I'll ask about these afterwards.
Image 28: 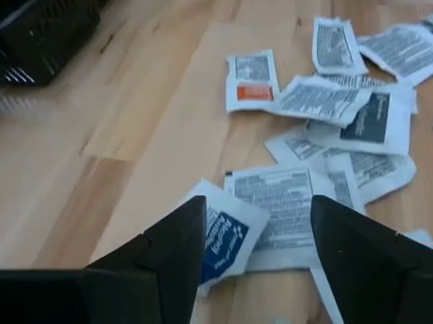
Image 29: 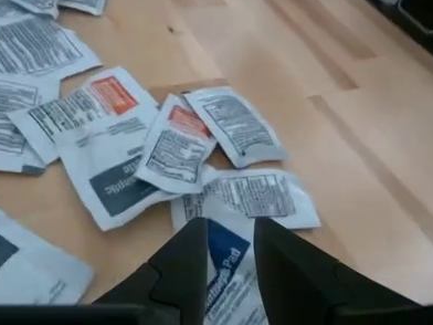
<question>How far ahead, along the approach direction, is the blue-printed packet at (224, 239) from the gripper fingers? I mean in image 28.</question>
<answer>0.4 in along the approach axis.</answer>
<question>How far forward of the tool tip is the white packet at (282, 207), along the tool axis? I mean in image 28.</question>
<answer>Roughly 0.8 in.</answer>
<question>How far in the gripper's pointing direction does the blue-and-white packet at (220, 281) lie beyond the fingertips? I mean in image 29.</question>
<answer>It's 0.2 in.</answer>
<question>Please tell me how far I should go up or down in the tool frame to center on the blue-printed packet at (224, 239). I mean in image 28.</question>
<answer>It's 0.8 in down.</answer>
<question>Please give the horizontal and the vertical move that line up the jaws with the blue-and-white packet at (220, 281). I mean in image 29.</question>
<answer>The offset is 0.1 in to the left and 0.8 in down.</answer>
